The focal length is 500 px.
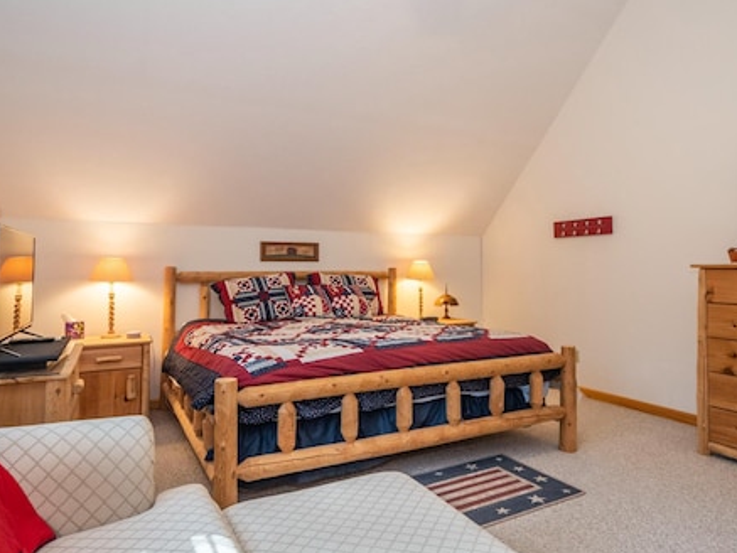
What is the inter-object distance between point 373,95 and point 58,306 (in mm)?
2588

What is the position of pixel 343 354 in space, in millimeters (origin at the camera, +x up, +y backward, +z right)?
(-362, -2303, -106)

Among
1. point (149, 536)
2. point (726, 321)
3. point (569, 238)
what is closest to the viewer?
point (149, 536)

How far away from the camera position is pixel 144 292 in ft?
12.8

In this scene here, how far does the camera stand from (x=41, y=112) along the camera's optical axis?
10.3 feet

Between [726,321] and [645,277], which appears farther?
[645,277]

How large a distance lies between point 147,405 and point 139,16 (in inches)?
88.2

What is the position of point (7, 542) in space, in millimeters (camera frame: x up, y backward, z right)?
(-480, -956, -642)

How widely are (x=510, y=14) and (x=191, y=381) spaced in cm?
293

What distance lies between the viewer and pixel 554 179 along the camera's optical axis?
4.15m

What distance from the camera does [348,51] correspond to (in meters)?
3.21

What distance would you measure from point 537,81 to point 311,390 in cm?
296

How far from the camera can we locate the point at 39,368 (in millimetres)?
1926

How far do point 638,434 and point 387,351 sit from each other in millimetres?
1747

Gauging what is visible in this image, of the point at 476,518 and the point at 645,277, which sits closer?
the point at 476,518

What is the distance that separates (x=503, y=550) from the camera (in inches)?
41.5

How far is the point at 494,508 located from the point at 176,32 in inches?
114

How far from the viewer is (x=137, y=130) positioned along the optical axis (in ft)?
11.0

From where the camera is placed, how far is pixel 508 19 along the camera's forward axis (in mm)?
3271

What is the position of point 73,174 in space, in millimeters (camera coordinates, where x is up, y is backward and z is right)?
(649, -3512, -1880)

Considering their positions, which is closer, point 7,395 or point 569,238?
point 7,395

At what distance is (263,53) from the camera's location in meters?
3.11

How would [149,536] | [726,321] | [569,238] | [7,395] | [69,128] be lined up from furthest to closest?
1. [569,238]
2. [69,128]
3. [726,321]
4. [7,395]
5. [149,536]
